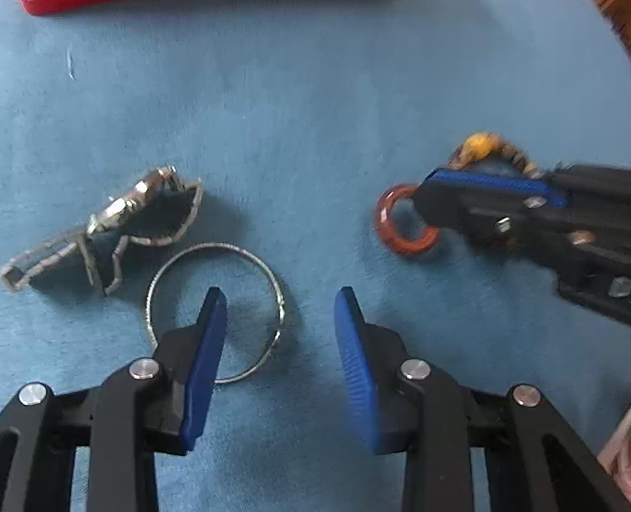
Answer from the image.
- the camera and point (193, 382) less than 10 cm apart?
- Yes
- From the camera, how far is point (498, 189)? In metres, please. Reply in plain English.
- The range from the camera to point (498, 189) is 0.126 m.
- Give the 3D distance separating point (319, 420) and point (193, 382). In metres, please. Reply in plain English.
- The real-world distance between point (319, 420) and point (193, 382) is approximately 0.069 m.
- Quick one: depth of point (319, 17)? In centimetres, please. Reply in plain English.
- The depth of point (319, 17) is 17.6 cm.
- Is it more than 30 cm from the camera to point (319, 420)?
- No
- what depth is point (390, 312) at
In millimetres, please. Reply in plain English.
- The distance between the lens and point (390, 312) is 152 mm.
